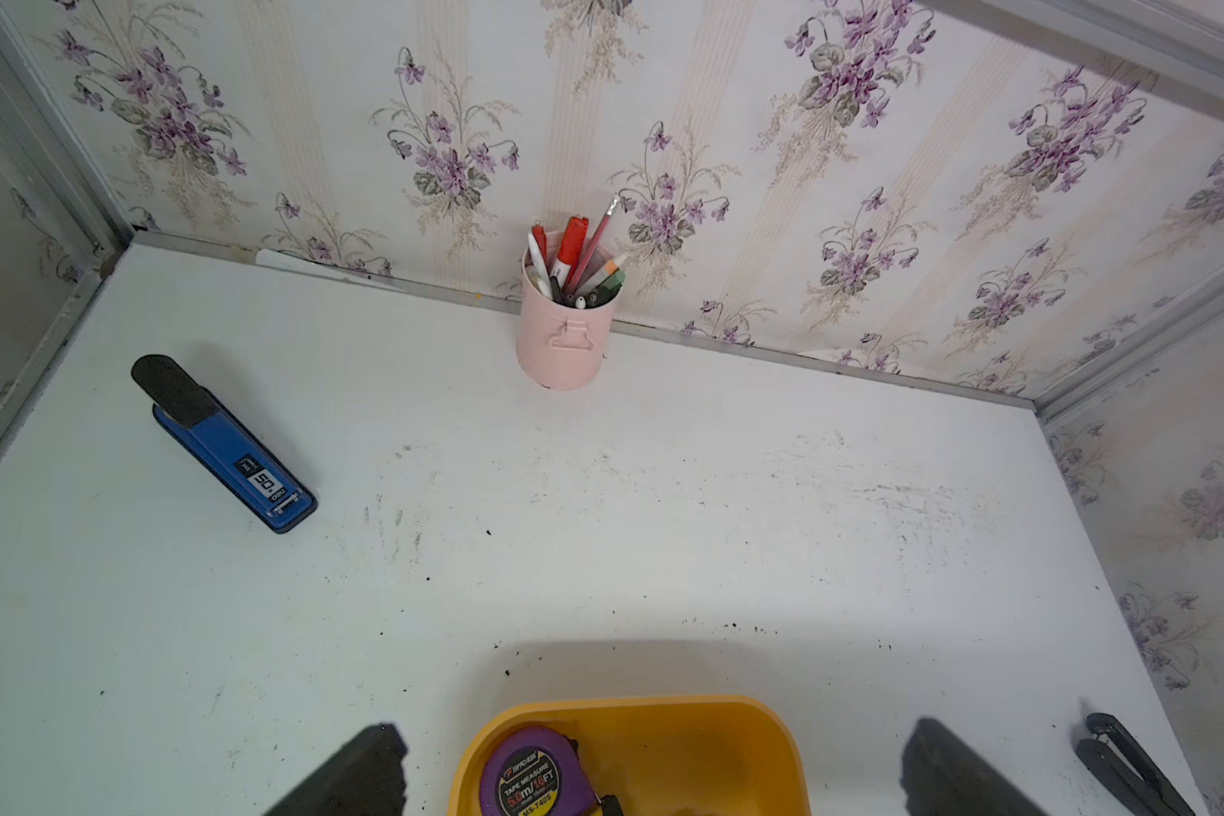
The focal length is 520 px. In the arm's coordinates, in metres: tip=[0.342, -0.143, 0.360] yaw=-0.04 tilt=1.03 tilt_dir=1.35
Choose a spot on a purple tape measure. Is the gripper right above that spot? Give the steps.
Purple tape measure: pixel (531, 784)
Spot straight below the gripper: (520, 773)
Offset right in the image ≈ 0.008 m
Offset up in the image ≈ -0.006 m
Image right, in the arm's axes = (cos(yaw), sin(yaw)) = (cos(-0.04), sin(-0.04)) = (0.999, -0.040)
Image up, in the arm's axes = (-sin(yaw), cos(yaw)) = (0.040, 0.999)
Move = offset right · image right + offset up · image up = 0.008 · (0.999, -0.040) + (-0.006) · (0.040, 0.999) = (0.008, -0.006) m
New position = tip + move = (0.342, -0.143) + (0.008, -0.006) = (0.350, -0.149) m
Distance to move = √(0.008² + (-0.006)²) = 0.010 m
Lined up (within 0.02 m)? 0.010 < 0.02, so yes
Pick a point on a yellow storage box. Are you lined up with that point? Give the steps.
Yellow storage box: pixel (794, 797)
Spot straight below the gripper: (520, 773)
Offset right in the image ≈ 0.195 m
Offset up in the image ≈ -0.013 m
Image right, in the arm's axes = (cos(yaw), sin(yaw)) = (cos(-0.04), sin(-0.04)) = (0.999, -0.040)
Image up, in the arm's axes = (-sin(yaw), cos(yaw)) = (0.040, 0.999)
Move = offset right · image right + offset up · image up = 0.195 · (0.999, -0.040) + (-0.013) · (0.040, 0.999) = (0.194, -0.021) m
New position = tip + move = (0.342, -0.143) + (0.194, -0.021) = (0.536, -0.164) m
Distance to move = √(0.194² + (-0.021)²) = 0.195 m
Lined up (within 0.02 m)? 0.195 ≥ 0.02, so no
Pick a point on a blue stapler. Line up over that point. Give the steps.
Blue stapler: pixel (225, 446)
Spot straight below the gripper: (520, 773)
Offset right in the image ≈ -0.243 m
Offset up in the image ≈ 0.198 m
Image right, in the arm's axes = (cos(yaw), sin(yaw)) = (cos(-0.04), sin(-0.04)) = (0.999, -0.040)
Image up, in the arm's axes = (-sin(yaw), cos(yaw)) = (0.040, 0.999)
Move = offset right · image right + offset up · image up = -0.243 · (0.999, -0.040) + 0.198 · (0.040, 0.999) = (-0.235, 0.208) m
New position = tip + move = (0.342, -0.143) + (-0.235, 0.208) = (0.107, 0.065) m
Distance to move = √((-0.235)² + 0.208²) = 0.314 m
Lined up to begin with (within 0.02 m)? 0.314 ≥ 0.02, so no
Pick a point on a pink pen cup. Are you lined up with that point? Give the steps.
Pink pen cup: pixel (566, 333)
Spot straight below the gripper: (520, 773)
Offset right in the image ≈ -0.006 m (as if seen from straight overhead; perspective puts the point's pixel right of the landing spot)
Offset up in the image ≈ 0.324 m
Image right, in the arm's axes = (cos(yaw), sin(yaw)) = (cos(-0.04), sin(-0.04)) = (0.999, -0.040)
Image up, in the arm's axes = (-sin(yaw), cos(yaw)) = (0.040, 0.999)
Move = offset right · image right + offset up · image up = -0.006 · (0.999, -0.040) + 0.324 · (0.040, 0.999) = (0.007, 0.324) m
New position = tip + move = (0.342, -0.143) + (0.007, 0.324) = (0.349, 0.181) m
Distance to move = √(0.007² + 0.324²) = 0.324 m
Lined up (within 0.02 m)? 0.324 ≥ 0.02, so no
